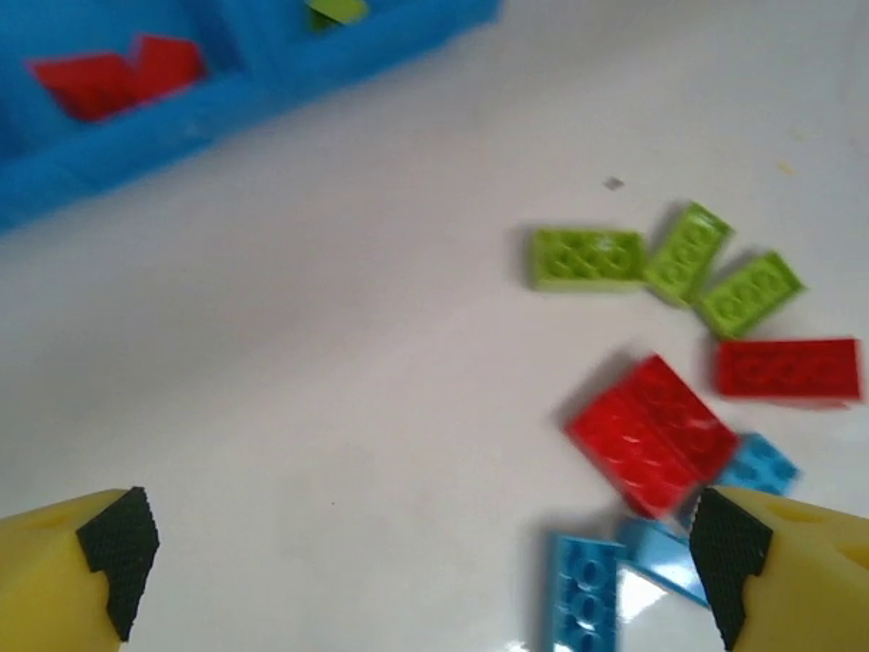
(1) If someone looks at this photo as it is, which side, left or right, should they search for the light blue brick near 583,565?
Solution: Right.
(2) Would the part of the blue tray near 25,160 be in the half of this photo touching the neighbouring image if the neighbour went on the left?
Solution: Yes.
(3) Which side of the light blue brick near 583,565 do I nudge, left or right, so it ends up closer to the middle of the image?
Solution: Right.
